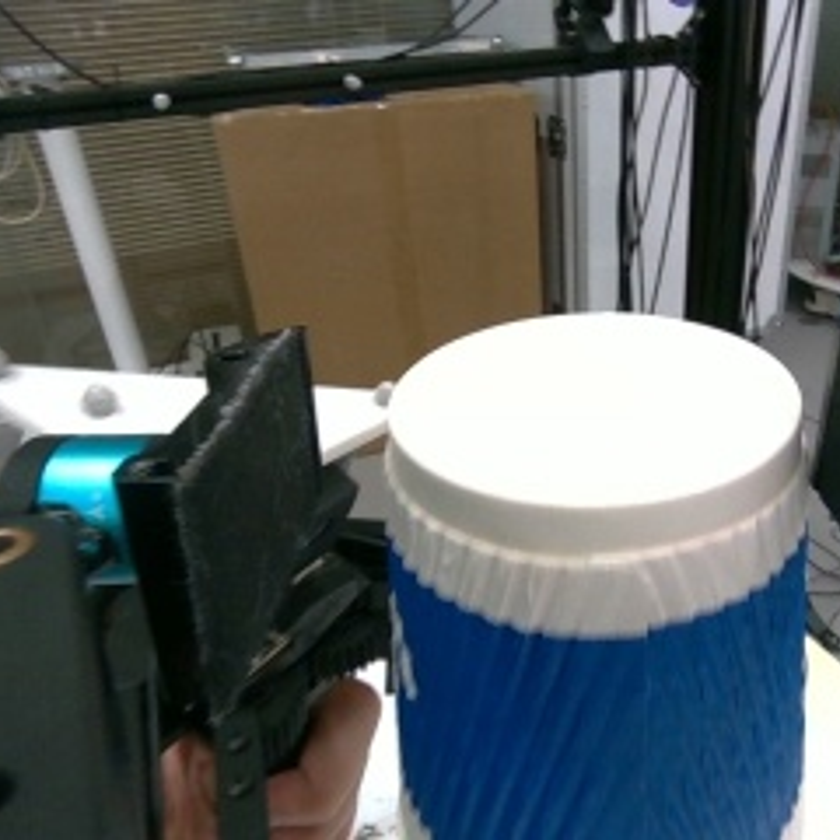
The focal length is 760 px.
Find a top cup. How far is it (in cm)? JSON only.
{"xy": [589, 579], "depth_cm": 7.3}
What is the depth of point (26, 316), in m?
2.161
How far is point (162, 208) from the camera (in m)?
2.022
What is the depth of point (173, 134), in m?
1.952
